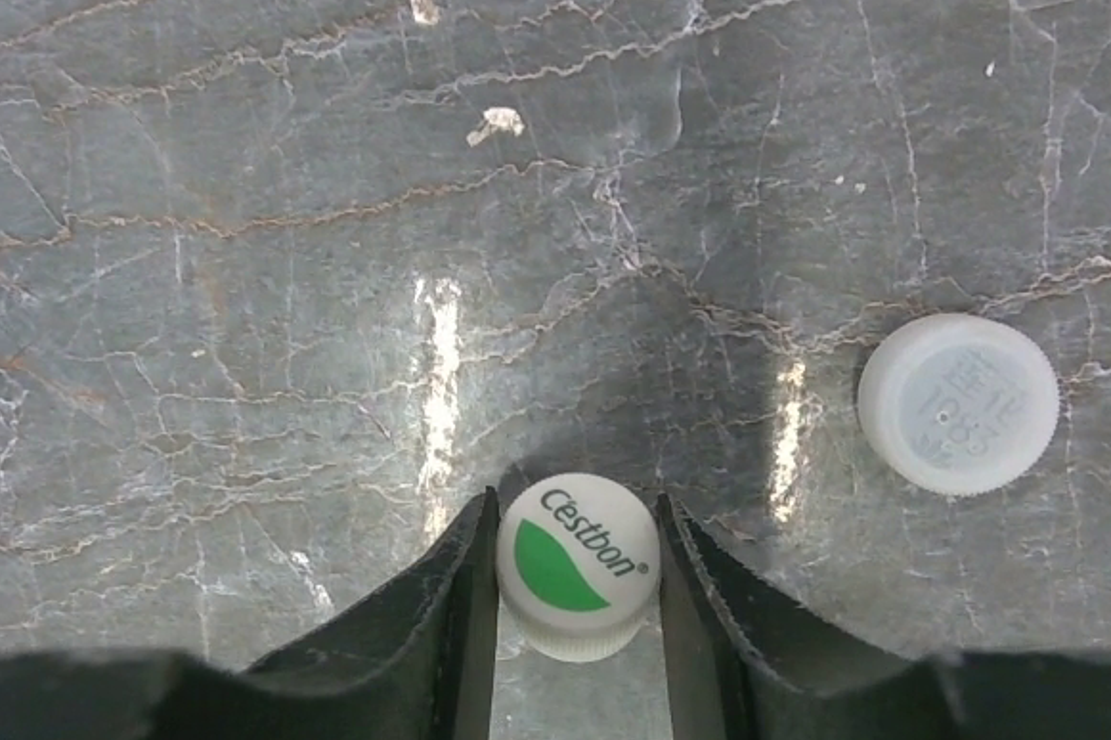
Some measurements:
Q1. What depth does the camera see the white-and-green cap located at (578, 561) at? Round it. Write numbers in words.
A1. Thirteen centimetres

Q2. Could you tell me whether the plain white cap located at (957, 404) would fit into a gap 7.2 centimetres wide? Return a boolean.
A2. True

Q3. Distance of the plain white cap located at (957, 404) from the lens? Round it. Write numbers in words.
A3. Thirteen centimetres

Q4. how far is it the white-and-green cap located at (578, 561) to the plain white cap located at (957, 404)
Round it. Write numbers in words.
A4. Seven centimetres

